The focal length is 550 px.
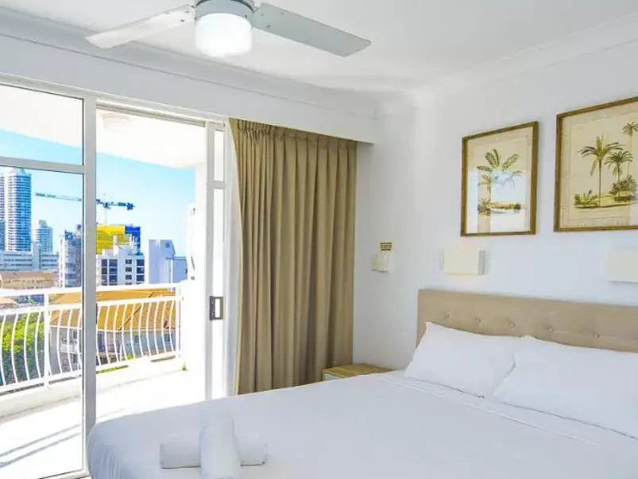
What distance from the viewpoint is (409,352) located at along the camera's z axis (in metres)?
3.98

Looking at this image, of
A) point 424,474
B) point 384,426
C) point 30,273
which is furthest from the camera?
point 30,273

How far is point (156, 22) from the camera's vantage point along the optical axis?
6.82ft

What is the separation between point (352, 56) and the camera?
3.36 metres

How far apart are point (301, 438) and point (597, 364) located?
1.47m

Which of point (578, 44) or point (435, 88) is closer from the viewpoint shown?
point (578, 44)

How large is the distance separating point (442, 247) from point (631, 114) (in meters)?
1.28

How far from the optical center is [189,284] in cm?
404

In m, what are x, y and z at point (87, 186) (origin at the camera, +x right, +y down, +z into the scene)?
(-1.40, -0.30, 3.20)

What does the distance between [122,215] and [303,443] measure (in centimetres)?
216

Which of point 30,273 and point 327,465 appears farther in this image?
point 30,273

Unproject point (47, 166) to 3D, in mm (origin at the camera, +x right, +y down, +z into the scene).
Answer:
(-1599, -412, 3100)

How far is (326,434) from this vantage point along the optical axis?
2.25 m

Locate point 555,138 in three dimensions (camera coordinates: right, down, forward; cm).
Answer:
(127, -52, 328)

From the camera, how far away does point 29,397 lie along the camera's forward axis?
3637 mm

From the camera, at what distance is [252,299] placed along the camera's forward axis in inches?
150

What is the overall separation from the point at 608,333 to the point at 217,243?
2433mm

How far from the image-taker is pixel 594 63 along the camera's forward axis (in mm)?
3169

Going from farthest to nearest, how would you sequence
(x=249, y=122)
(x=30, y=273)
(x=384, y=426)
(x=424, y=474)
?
(x=249, y=122)
(x=30, y=273)
(x=384, y=426)
(x=424, y=474)

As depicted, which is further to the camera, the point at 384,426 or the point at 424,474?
the point at 384,426

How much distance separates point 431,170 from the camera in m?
3.96

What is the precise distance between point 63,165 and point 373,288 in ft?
7.88

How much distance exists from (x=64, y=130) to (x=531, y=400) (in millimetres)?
2978
